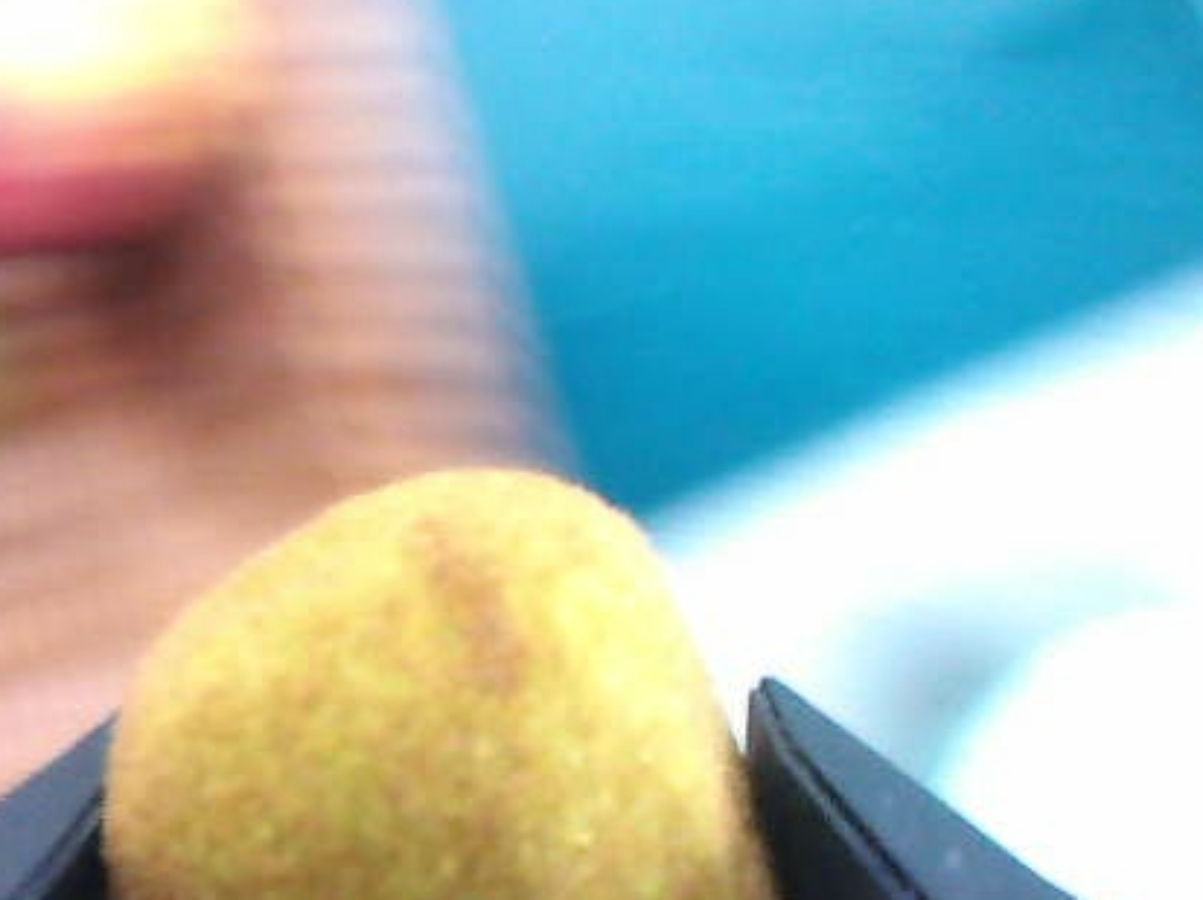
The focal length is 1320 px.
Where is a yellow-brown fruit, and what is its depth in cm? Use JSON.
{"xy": [444, 796], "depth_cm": 9.0}
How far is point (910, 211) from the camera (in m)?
0.32
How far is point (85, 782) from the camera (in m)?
0.10
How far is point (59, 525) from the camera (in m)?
0.26
